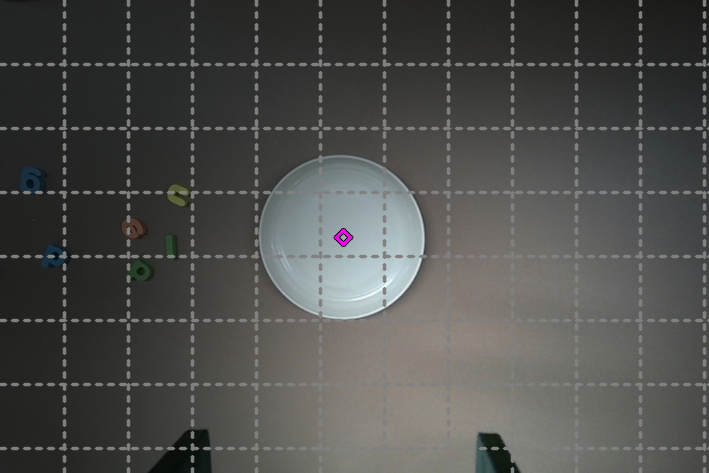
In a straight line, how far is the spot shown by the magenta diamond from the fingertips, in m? 0.416 meters
